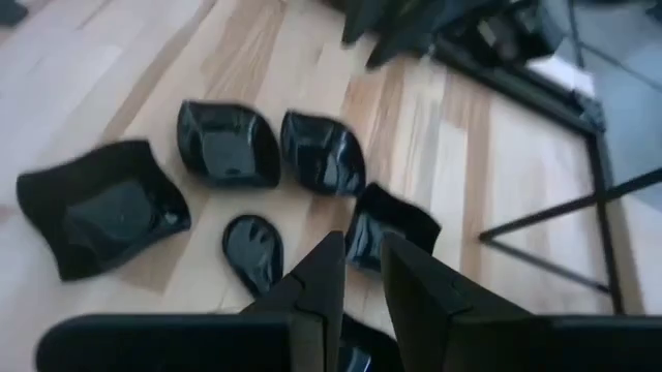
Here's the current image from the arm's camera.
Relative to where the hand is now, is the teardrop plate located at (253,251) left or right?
left

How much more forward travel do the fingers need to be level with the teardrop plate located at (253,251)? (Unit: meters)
0.148

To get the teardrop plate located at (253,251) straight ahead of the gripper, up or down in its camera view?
down

